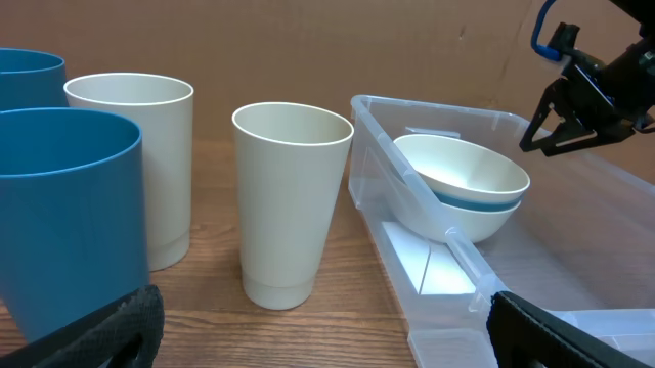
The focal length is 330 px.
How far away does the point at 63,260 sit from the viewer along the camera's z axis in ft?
0.583

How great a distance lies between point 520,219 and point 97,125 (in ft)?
1.750

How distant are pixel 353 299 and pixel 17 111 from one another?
29.3cm

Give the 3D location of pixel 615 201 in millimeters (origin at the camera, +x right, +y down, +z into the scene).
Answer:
(324, 19, 371)

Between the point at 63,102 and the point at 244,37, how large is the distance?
10.93 inches

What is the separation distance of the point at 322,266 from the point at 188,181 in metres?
0.161

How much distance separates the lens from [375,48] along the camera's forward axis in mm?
545

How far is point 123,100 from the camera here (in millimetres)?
304

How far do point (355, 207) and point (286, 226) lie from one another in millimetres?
235

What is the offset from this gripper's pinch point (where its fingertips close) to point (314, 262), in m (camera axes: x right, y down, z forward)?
(-0.011, 0.033, 0.192)

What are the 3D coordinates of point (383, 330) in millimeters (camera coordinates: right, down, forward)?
(49, 130, 296)

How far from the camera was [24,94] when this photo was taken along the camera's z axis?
0.940 feet

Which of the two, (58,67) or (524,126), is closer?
(58,67)

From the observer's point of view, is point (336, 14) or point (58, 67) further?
point (336, 14)

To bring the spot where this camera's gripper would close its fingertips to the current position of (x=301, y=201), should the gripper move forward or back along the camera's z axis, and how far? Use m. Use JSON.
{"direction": "forward", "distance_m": 0.140}

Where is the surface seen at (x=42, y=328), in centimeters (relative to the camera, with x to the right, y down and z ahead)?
(-17.1, 8.6, 19.6)

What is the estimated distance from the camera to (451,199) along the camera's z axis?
36.7 cm

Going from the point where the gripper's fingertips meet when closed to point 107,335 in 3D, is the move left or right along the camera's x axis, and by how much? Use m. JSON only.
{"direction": "left", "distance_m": 0.047}

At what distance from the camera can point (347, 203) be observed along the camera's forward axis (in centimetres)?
47.7

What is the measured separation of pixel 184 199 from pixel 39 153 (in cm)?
11.3

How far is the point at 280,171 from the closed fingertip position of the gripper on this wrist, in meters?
0.135

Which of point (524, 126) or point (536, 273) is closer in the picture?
point (536, 273)

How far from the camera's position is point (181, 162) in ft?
0.936

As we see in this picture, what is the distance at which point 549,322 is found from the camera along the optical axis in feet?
0.239

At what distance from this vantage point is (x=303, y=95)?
1.886 ft

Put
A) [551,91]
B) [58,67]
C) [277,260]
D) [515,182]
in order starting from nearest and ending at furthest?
[277,260], [58,67], [551,91], [515,182]

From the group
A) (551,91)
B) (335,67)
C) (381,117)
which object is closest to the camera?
(551,91)
